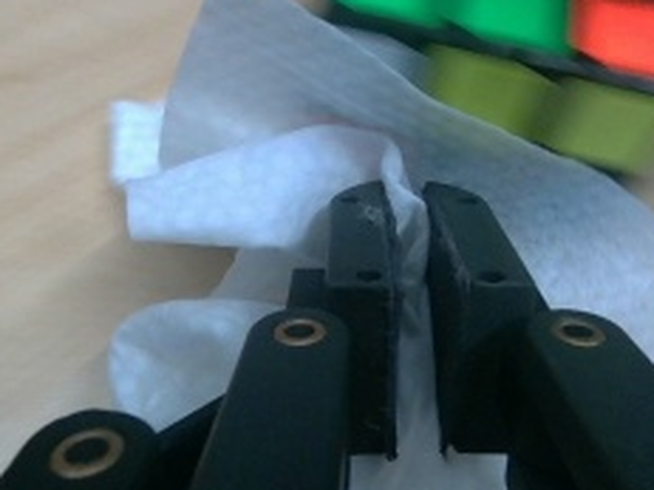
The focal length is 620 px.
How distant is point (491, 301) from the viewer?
7.1 cm

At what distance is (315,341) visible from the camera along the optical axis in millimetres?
68

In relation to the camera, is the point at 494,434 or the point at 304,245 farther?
the point at 304,245

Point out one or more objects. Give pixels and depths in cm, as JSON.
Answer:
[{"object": "white wipe", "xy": [284, 143], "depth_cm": 9.9}]

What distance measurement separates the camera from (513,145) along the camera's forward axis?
9.0 centimetres

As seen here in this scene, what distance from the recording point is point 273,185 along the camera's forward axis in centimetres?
9.8

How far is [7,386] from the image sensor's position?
0.374 feet

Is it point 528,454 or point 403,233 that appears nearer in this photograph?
point 528,454

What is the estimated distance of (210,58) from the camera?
0.10 meters

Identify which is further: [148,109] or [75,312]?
[148,109]

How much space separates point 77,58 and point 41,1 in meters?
0.03

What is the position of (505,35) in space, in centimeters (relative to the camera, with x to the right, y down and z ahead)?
(2.5, -3.0, 8.5)

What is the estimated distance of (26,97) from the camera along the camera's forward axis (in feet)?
0.48

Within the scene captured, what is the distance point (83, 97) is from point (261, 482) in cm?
12.4

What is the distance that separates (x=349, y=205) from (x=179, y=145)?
0.04 m

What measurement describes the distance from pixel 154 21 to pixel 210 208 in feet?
0.28

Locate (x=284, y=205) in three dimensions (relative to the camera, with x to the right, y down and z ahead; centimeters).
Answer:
(-0.7, -0.6, 9.8)

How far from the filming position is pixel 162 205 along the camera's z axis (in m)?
0.10
